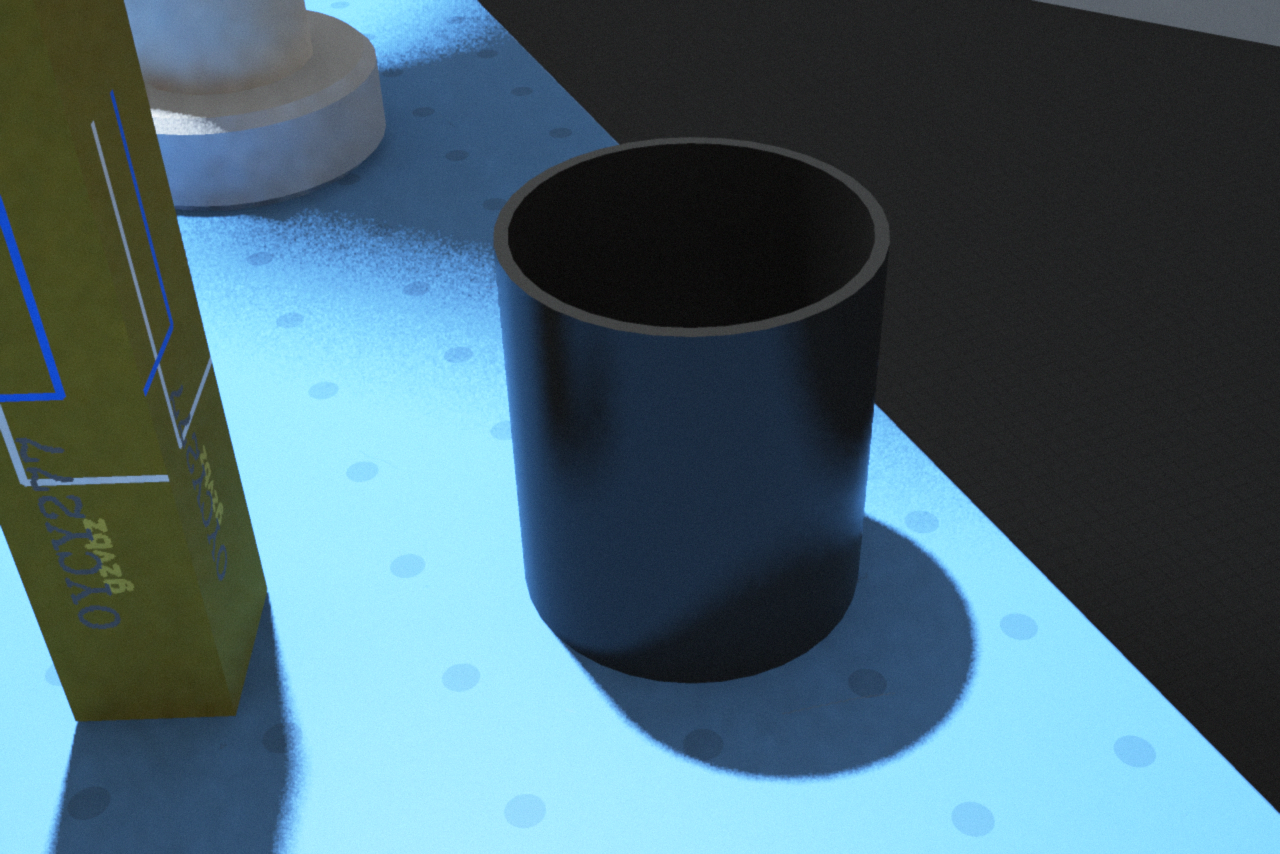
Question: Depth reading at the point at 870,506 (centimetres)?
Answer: Roughly 37.7 centimeters from the viewpoint.

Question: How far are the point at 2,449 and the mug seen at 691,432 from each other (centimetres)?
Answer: Roughly 13.2 centimeters.

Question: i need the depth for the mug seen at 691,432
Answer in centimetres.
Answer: About 28.6 centimeters from the camera.

